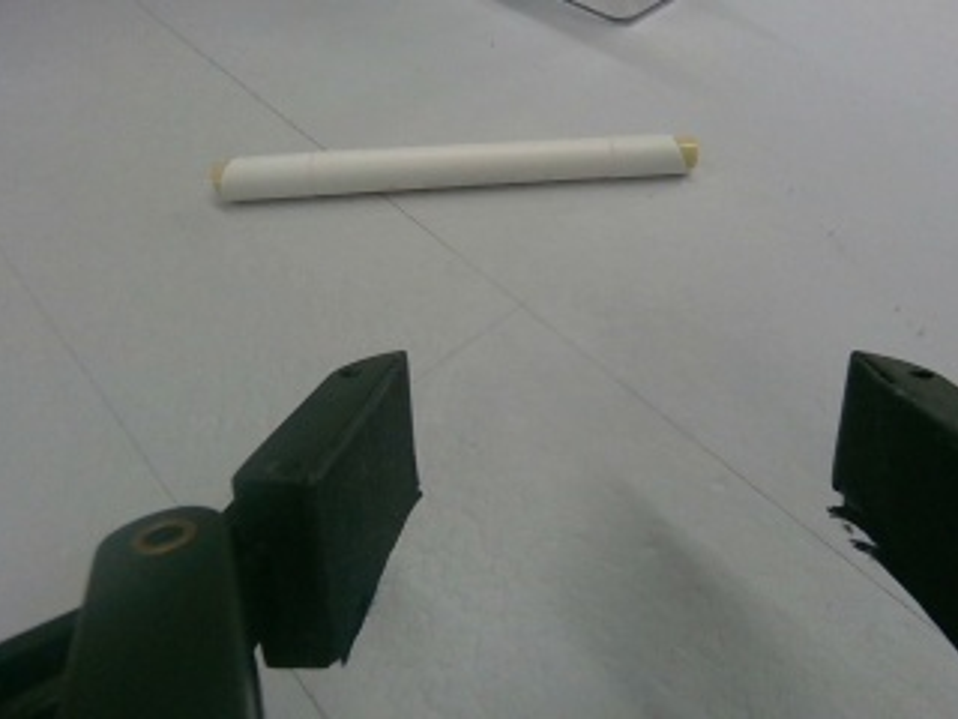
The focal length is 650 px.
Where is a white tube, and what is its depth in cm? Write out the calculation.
Location: (645, 157)
Opposite edges: (213, 180), (695, 152)
Apparent span = √((695 - 213)² + (180 - 152)²) = 483 px
Physical span ≈ 14.6 cm
Distance from the camera = focal length × physical span / apparent span = 650 × 14.6 / 483 = 19.6 cm
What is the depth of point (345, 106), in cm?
23.1
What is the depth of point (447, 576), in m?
0.133
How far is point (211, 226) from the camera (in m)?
0.192
